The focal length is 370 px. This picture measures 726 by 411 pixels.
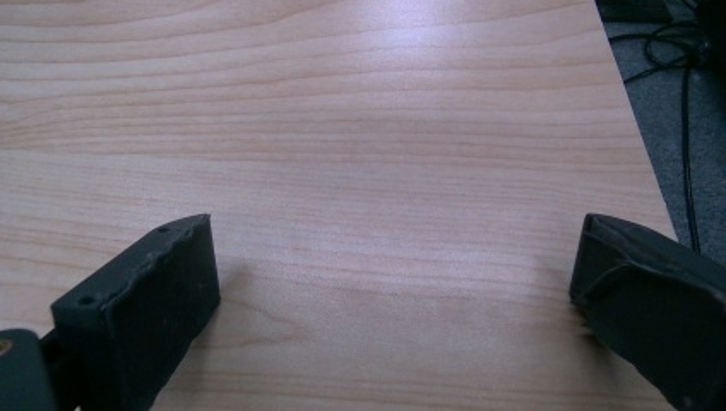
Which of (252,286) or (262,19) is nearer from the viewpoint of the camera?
(252,286)

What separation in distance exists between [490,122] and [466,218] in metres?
0.037

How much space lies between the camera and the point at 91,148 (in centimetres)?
11.9

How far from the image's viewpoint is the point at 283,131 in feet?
0.398

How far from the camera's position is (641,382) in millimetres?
85

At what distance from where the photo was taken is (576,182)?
0.112m

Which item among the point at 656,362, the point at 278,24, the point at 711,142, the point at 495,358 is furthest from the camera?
the point at 711,142

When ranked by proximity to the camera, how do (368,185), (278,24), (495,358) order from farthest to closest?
1. (278,24)
2. (368,185)
3. (495,358)

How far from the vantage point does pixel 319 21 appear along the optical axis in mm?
146

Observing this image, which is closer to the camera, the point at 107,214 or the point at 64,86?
the point at 107,214

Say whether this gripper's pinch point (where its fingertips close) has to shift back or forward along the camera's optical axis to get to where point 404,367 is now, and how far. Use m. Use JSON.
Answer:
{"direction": "back", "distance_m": 0.023}

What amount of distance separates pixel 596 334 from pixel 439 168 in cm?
5.9

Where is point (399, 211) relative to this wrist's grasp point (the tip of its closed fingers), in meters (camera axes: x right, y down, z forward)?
(0.002, -0.005, -0.004)

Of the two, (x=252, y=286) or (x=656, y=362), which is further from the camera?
(x=252, y=286)

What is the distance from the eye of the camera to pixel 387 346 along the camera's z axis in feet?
0.300

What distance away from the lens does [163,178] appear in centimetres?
11.3

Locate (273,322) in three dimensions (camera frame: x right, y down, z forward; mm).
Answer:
(-23, 30, 94)

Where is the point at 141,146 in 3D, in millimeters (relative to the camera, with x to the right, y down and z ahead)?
(-71, -19, 119)

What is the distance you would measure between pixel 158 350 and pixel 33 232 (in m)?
0.073

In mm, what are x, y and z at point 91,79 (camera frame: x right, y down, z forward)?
(-97, -45, 132)

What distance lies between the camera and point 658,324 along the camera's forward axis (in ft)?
0.207

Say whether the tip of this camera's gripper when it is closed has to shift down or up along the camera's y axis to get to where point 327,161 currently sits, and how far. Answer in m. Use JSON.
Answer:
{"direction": "up", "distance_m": 0.020}

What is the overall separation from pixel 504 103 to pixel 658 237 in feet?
0.228

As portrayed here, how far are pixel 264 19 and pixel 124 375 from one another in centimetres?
13.4

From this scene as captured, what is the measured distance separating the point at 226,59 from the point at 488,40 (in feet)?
0.323

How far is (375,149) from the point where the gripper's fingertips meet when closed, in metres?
0.025

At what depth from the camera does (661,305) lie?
62 mm
